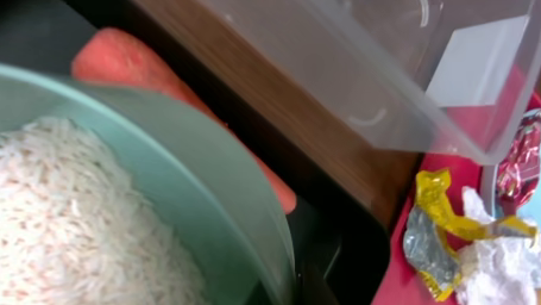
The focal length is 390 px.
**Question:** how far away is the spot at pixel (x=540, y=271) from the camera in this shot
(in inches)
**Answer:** 13.9 inches

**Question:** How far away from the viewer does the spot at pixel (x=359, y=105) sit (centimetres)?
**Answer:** 28.9 centimetres

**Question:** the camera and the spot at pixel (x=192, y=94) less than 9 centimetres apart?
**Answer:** Nope

